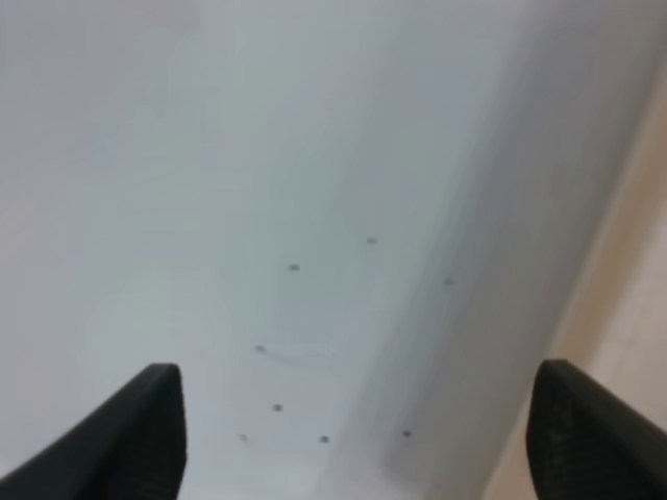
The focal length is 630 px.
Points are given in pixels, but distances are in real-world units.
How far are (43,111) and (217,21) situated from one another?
0.068 meters

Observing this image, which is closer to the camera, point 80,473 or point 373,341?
point 80,473

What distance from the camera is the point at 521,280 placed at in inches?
9.41

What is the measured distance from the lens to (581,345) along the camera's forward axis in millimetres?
243

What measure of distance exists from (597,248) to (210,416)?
0.532ft

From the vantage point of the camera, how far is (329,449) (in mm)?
257

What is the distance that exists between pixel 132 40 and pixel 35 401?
0.142 m

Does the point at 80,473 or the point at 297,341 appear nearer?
the point at 80,473

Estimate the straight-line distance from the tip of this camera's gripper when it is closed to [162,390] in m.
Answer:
0.038

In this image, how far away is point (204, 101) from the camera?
22.1cm

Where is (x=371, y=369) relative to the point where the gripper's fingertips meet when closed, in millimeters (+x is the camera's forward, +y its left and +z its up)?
(124, -9, -15)

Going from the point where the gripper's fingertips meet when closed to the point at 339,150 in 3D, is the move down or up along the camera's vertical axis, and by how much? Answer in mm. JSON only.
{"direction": "up", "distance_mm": 67}

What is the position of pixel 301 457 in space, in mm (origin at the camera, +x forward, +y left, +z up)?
(258, 15, -83)

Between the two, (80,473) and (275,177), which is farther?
(275,177)

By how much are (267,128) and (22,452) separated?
0.163 m

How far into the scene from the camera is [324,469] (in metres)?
0.259

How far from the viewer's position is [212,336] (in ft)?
0.798

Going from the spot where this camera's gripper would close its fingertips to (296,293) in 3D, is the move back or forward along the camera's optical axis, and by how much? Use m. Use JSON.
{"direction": "forward", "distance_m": 0.116}

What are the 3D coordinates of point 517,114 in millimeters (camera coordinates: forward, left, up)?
(224, -63, 49)

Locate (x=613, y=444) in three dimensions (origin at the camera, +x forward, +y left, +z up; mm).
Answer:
(91, -39, -27)

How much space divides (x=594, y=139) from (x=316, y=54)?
10.2 centimetres

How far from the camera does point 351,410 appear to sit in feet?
0.829

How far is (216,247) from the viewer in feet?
0.769

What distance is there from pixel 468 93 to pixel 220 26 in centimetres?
8.8

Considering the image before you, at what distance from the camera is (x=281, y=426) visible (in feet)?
0.833
